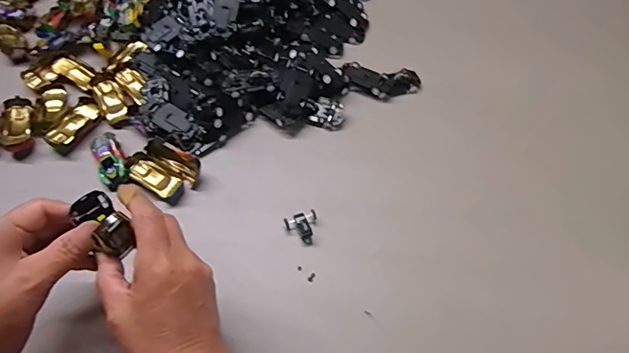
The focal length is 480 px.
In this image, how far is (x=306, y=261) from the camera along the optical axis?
44.7 cm

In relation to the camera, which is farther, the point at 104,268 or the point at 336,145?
the point at 336,145

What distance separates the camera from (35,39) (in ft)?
1.958

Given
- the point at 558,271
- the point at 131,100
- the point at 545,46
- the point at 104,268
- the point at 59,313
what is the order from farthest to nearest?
the point at 545,46 > the point at 131,100 > the point at 558,271 > the point at 59,313 > the point at 104,268

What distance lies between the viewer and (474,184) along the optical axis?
0.497 meters

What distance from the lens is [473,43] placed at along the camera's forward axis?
632 mm

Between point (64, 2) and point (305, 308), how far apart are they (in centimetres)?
51.1

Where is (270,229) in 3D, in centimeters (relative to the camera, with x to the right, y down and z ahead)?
(-4.3, 5.1, 46.9)

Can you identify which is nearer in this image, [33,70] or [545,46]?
[33,70]

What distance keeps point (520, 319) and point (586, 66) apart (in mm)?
385

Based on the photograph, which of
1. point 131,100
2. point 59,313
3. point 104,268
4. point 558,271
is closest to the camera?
point 104,268

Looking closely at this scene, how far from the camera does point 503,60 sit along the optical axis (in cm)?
62.9

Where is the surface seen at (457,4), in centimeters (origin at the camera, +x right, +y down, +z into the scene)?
(19.9, -24.0, 66.9)

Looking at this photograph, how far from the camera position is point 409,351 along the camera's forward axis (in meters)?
0.413

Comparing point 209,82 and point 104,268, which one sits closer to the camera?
point 104,268

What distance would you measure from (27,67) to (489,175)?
0.544 metres

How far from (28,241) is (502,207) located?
0.423 metres

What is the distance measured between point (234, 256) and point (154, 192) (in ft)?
0.355

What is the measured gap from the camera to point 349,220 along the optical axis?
18.66 inches

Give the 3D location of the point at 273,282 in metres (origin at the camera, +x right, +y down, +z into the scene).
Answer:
(-0.036, 0.095, 0.433)

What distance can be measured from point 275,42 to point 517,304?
1.262 ft

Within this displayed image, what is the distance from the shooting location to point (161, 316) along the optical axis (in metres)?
0.315

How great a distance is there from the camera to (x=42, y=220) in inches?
14.01
